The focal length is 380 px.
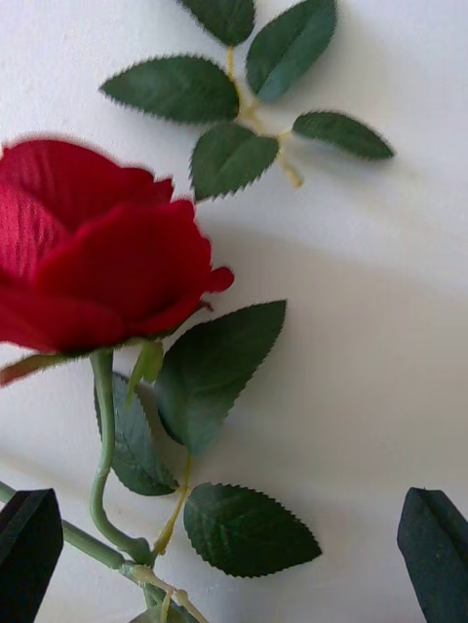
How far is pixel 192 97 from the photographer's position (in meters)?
0.158

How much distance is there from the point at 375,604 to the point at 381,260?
0.140 m

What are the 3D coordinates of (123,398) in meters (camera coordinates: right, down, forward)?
(-0.042, 0.034, 0.149)

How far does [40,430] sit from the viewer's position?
0.163m

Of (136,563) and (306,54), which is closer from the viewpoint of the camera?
(136,563)

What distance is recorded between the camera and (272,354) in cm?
16.1

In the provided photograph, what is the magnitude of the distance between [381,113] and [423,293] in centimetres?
8.1

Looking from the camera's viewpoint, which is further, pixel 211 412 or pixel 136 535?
pixel 136 535

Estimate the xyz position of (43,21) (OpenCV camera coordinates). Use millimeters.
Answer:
(-88, -136, 177)

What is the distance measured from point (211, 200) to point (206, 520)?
5.11 inches

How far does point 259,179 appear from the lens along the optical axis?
0.547ft

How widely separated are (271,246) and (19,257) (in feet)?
0.321

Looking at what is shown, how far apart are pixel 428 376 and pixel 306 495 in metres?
0.070

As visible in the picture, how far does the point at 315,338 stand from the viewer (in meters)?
0.161

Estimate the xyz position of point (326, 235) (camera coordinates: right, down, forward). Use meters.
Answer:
(0.040, -0.033, 0.164)

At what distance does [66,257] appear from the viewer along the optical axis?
96 millimetres

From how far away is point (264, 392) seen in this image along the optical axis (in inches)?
6.30

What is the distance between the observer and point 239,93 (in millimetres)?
167

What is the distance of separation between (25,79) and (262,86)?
0.362ft

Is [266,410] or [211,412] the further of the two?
[266,410]

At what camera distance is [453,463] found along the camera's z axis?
0.154m
